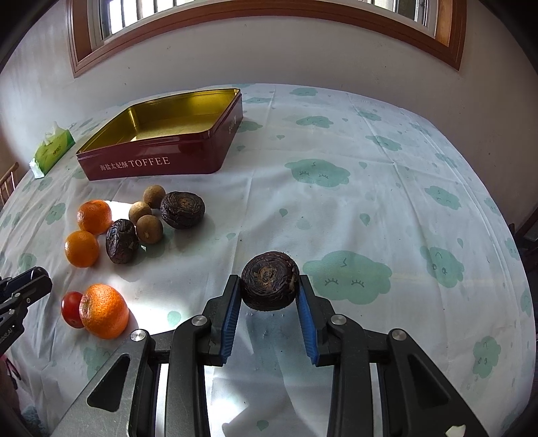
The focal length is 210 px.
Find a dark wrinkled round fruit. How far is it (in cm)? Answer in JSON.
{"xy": [269, 278], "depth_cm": 11.2}
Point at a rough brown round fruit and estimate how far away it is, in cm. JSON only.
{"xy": [148, 225], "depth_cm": 15.0}
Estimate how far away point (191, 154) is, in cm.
19.6
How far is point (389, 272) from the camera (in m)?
0.15
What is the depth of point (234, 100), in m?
0.25
